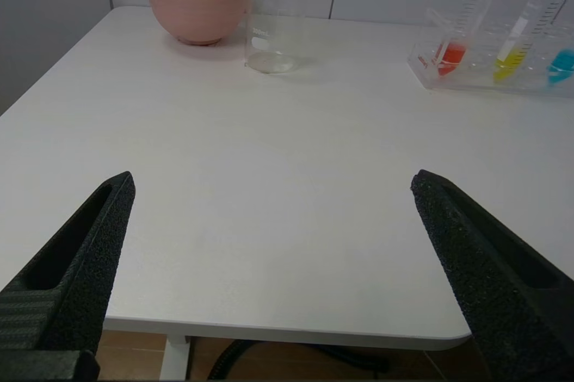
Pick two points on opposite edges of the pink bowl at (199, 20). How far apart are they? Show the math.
Physical span ≈ 11.4 cm
Edges: (159, 22), (239, 22)
Apparent span = 239 - 159 = 80 px
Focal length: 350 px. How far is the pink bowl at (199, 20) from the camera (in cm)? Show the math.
Depth = focal length × physical span / apparent span = 350 × 11.4 / 80 = 49.9 cm
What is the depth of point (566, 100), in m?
0.45
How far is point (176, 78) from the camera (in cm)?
44.3
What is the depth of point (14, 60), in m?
0.76
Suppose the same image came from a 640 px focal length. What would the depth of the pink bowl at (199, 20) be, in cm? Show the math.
Depth = focal length × physical span / apparent span = 640 × 11.4 / 80 = 91.2 cm
